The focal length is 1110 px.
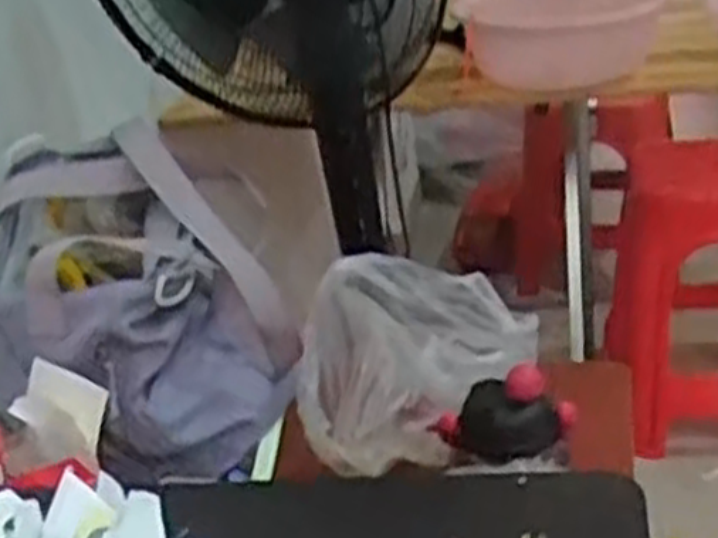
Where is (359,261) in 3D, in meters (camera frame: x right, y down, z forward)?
(0.001, -0.006, 1.047)

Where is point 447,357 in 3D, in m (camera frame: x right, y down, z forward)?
(0.084, 0.084, 1.055)

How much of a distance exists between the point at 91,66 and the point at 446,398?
1.906 feet

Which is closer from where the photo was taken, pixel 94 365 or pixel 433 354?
pixel 94 365

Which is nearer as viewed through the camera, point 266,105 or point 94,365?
point 94,365

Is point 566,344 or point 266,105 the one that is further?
point 566,344

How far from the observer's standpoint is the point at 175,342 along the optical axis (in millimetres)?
944

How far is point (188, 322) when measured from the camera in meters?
0.973

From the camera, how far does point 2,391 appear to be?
3.219 feet

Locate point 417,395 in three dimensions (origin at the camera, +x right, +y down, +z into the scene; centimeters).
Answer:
(5.5, 11.8, 103.7)

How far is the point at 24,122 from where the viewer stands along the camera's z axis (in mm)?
1239

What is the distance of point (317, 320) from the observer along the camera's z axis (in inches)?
42.10

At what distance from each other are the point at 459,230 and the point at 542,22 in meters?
1.209

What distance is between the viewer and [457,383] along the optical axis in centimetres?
105.5

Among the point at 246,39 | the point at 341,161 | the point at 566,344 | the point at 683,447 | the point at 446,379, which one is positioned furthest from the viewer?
the point at 566,344

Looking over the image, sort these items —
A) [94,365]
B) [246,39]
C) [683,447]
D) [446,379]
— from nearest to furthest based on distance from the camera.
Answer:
1. [94,365]
2. [446,379]
3. [246,39]
4. [683,447]

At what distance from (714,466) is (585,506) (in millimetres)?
1280

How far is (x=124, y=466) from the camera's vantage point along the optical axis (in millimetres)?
962

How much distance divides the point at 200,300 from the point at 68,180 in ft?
0.552

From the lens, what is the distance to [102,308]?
0.884 metres

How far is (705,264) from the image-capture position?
7.490 ft

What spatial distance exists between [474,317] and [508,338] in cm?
4.0

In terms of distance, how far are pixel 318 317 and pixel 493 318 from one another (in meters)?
0.170
